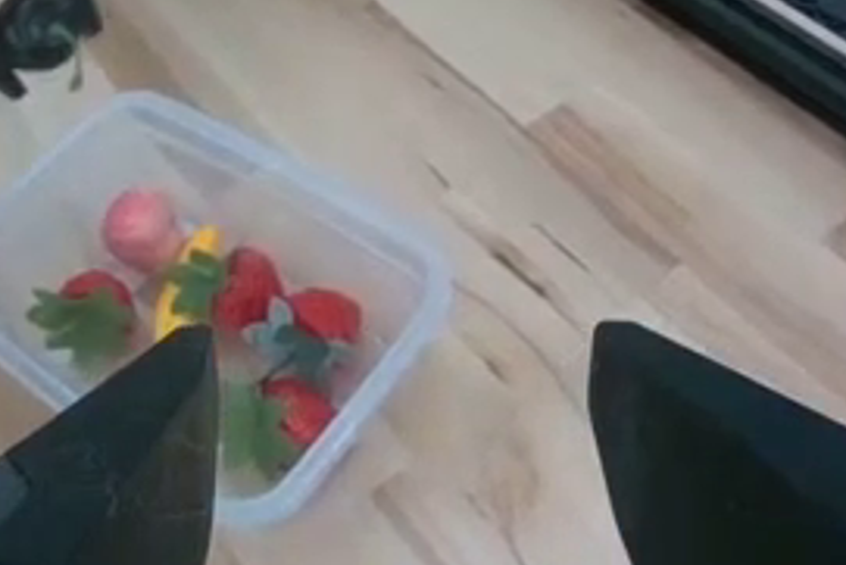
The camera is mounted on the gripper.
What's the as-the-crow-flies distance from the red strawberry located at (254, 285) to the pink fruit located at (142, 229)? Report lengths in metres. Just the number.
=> 0.057
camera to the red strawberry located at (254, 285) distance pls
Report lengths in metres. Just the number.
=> 0.379
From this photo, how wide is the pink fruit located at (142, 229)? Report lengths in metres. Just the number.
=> 0.033
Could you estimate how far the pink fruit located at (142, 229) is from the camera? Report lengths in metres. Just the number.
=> 0.406
